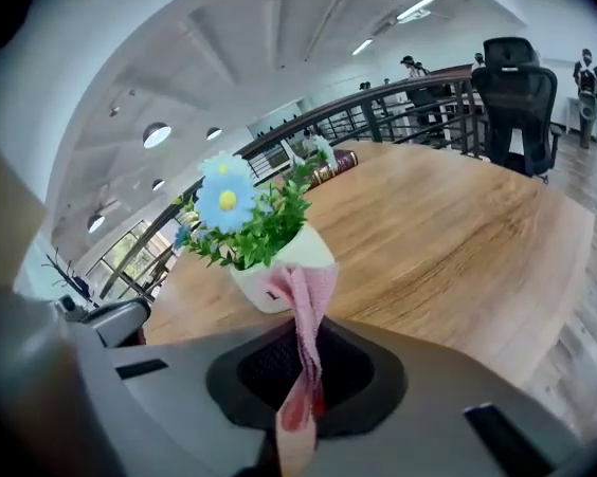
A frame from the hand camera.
(1) From where the camera sits, does point (184, 130) lie nearer than point (200, 148)?
Solution: Yes
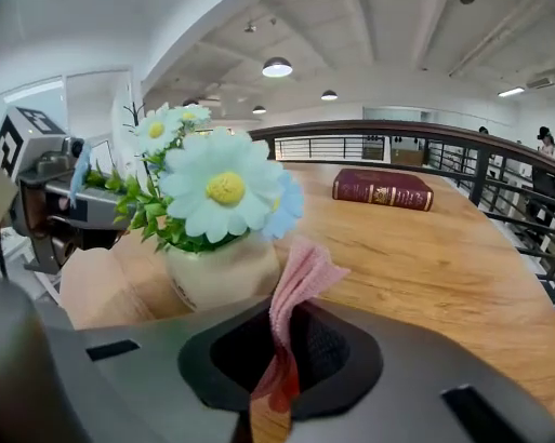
(2) From where the camera sits, does the dark red book near (382, 188) lie nearer than point (422, 133)?
Solution: Yes
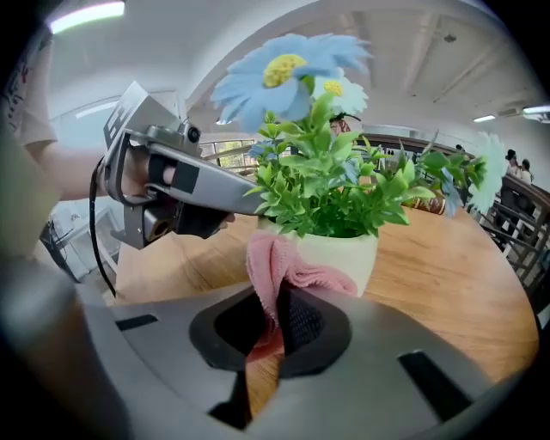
(3) From where the camera sits, does point (386, 278) lie nearer than point (180, 188)?
Solution: No
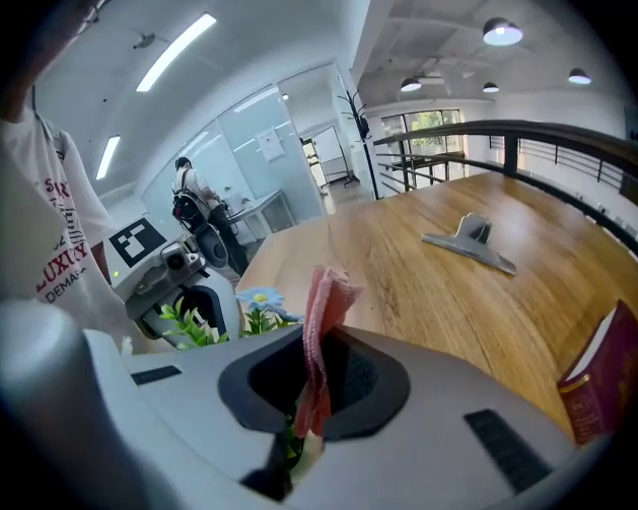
(4) From where the camera sits, does point (321, 247) lie nearer than point (421, 296)?
Solution: No
